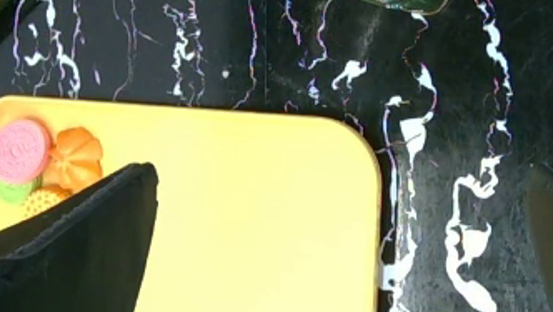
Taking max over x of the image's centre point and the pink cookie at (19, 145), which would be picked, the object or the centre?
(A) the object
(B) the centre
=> (B)
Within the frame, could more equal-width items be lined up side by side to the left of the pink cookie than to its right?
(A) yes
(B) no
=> (B)
